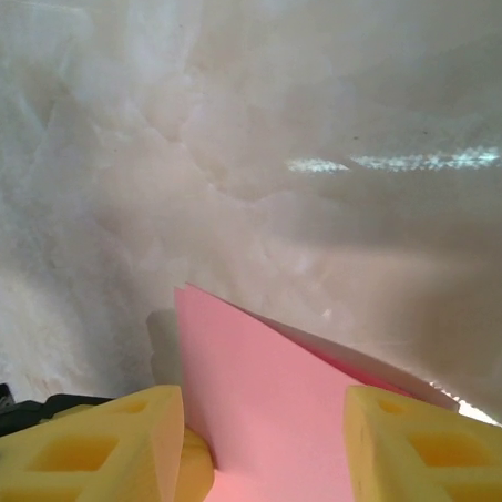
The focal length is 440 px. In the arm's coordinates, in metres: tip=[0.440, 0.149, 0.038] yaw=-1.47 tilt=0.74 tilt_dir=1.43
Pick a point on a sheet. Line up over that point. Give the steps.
Sheet: pixel (262, 391)
Going straight down, the gripper lands at: (333, 355)
Gap right in the image ≈ -0.025 m
Gap up in the image ≈ -0.024 m
Image right, in the arm's axes = (cos(yaw), sin(yaw)) = (cos(-1.47), sin(-1.47)) = (0.101, -0.995)
Image up, in the arm's axes = (-sin(yaw), cos(yaw)) = (0.995, 0.101)
Move = gap right × image right + gap up × image up = -0.025 × (0.101, -0.995) + (-0.024) × (0.995, 0.101) = (-0.026, 0.022) m
Goal = tip + move = (0.440, 0.149) + (-0.026, 0.022) = (0.414, 0.171) m
Length of the move = √((-0.026)² + 0.022²) = 0.034 m
Lined up already (within 0.02 m)? 0.034 ≥ 0.02, so no
